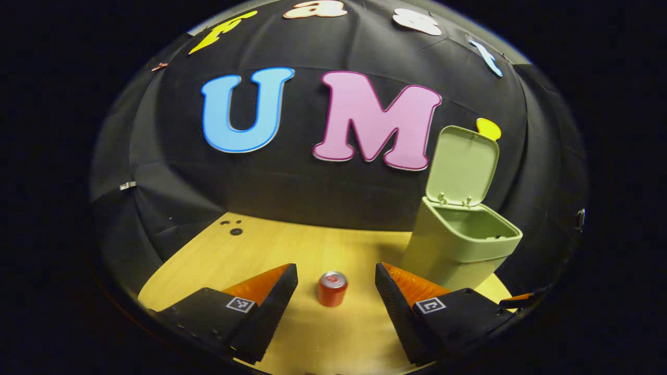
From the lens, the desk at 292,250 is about 20 in away.
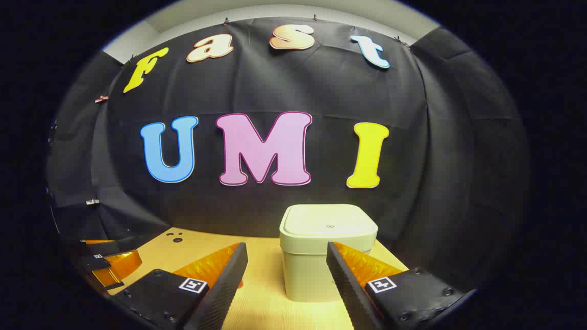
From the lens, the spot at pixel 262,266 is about 19 in away.
